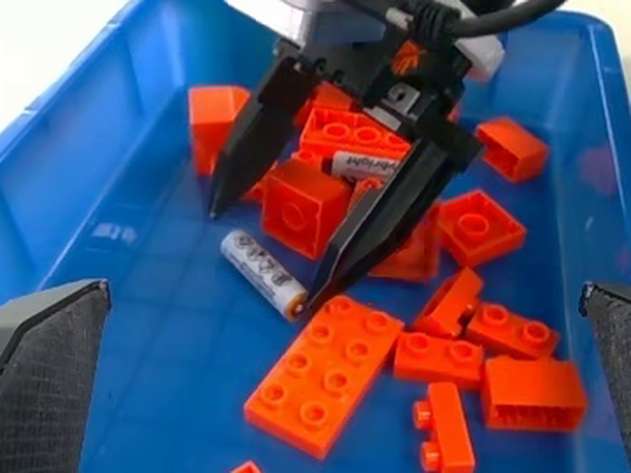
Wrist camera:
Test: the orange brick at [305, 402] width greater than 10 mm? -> Yes.
